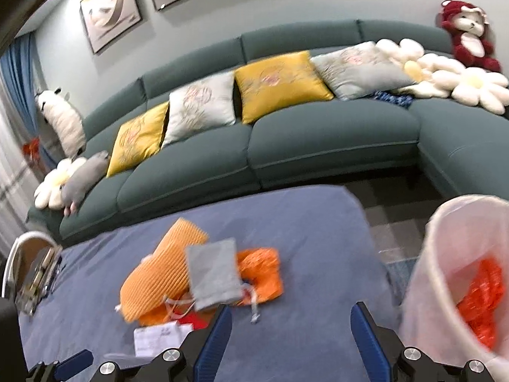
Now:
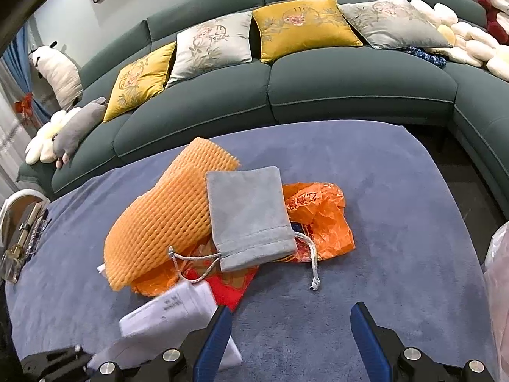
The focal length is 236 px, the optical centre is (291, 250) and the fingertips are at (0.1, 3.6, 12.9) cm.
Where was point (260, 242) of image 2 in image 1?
[219, 291]
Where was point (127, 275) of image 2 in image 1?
[136, 313]
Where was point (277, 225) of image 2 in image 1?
[230, 280]
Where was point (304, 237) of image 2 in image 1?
[249, 287]
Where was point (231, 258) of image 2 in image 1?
[202, 302]
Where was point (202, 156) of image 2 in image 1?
[182, 233]
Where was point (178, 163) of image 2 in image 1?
[167, 238]
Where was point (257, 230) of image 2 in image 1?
[217, 284]
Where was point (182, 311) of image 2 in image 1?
[173, 338]
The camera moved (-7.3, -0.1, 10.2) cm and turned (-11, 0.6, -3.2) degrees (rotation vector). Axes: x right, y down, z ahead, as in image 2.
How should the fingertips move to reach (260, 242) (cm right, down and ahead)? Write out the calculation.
In image 1: (219, 291)
Lens distortion: too large to triangulate
Depth ≈ 19.9 cm
Right of the camera = (x - centre x) * depth / focal length = (260 - 291) * 19.9 / 236 = -2.6 cm
Down from the camera = (y - centre y) * depth / focal length = (242 - 250) * 19.9 / 236 = -0.7 cm
Offset = (right, down, depth) - fingertips = (-2.6, -0.7, 19.9) - (0.1, 3.6, 12.9) = (-2.7, -4.3, 7.0) cm
Between the fingers? no
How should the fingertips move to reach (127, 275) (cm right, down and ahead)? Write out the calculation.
In image 1: (136, 313)
Lens distortion: too large to triangulate
Depth ≈ 18.0 cm
Right of the camera ≈ -15.3 cm
Down from the camera ≈ 2.3 cm
Offset = (right, down, depth) - fingertips = (-15.3, 2.3, 18.0) - (0.1, 3.6, 12.9) = (-15.4, -1.3, 5.1) cm
Between the fingers? no
